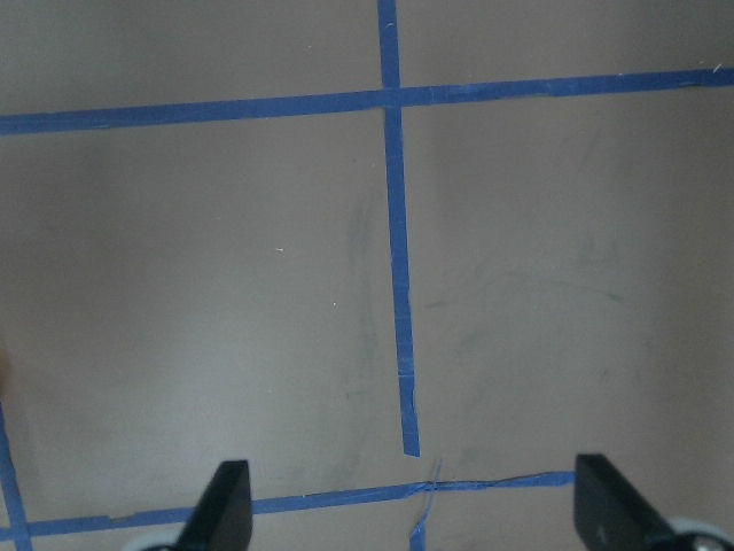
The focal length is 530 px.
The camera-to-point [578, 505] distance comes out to six inches.
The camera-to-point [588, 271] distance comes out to twelve inches.
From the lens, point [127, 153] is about eleven inches away.
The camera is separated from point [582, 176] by twelve inches.
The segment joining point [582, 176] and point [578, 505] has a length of eight inches.
